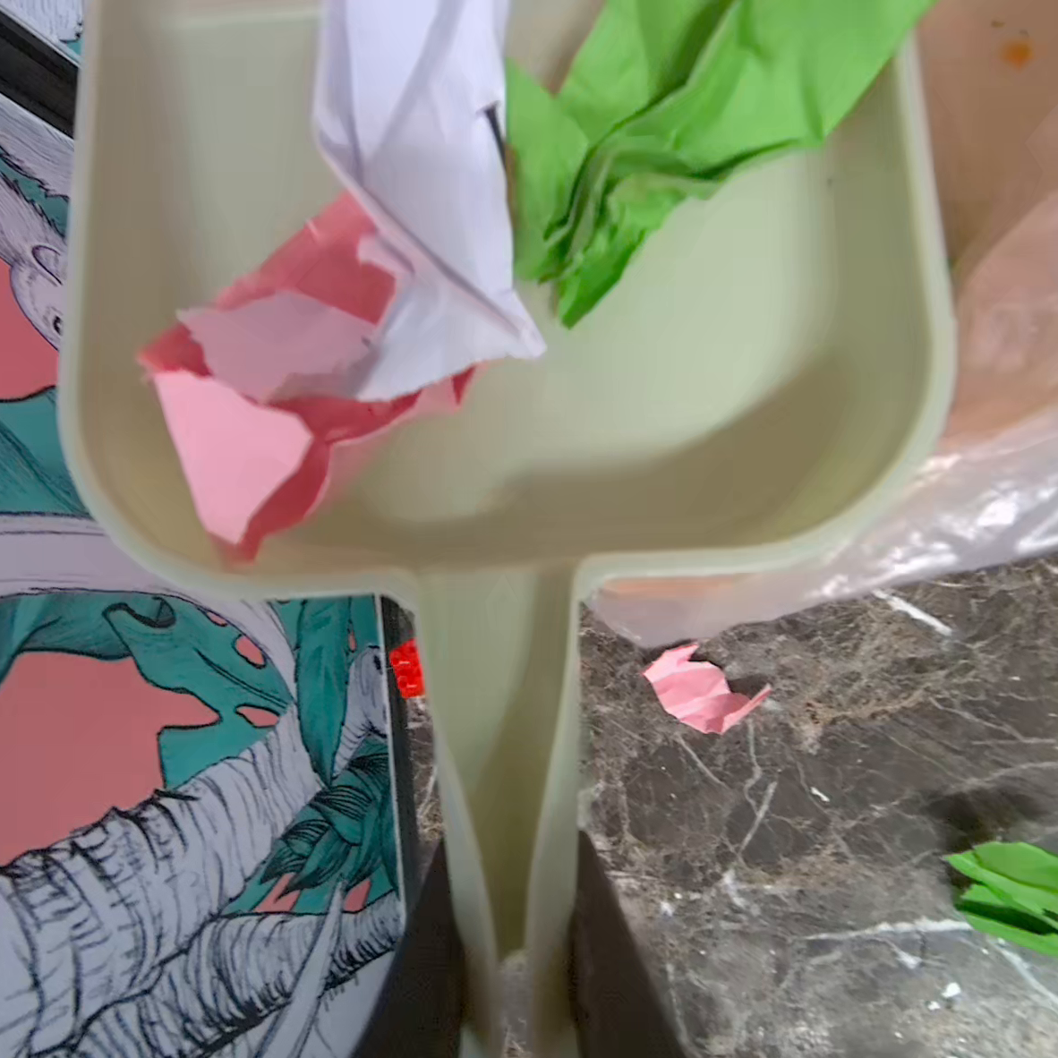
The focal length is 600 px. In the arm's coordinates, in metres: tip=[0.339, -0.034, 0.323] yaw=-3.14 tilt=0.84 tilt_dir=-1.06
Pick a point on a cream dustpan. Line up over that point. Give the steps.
Cream dustpan: at (695, 418)
Spot straight below the gripper: (756, 727)
Error right in the picture ≈ 0.030 m (measured parallel to the ground, though from here the point appears left of the landing spot)
Error up in the picture ≈ 0.069 m
Picture right, in the arm's axes = (cos(yaw), sin(yaw)) = (cos(-3.14), sin(-3.14)) = (-1.000, -0.002)
Picture up, in the arm's axes = (-sin(yaw), cos(yaw)) = (0.002, -1.000)
Move = error right × picture right + error up × picture up = 0.030 × (-1.000, -0.002) + 0.069 × (0.002, -1.000) = (-0.030, -0.069) m
Goal = tip + move = (0.339, -0.034) + (-0.030, -0.069) = (0.309, -0.103) m
Distance to move = √((-0.030)² + (-0.069)²) = 0.075 m
Lined up to begin with (within 0.02 m)? 0.075 ≥ 0.02, so no
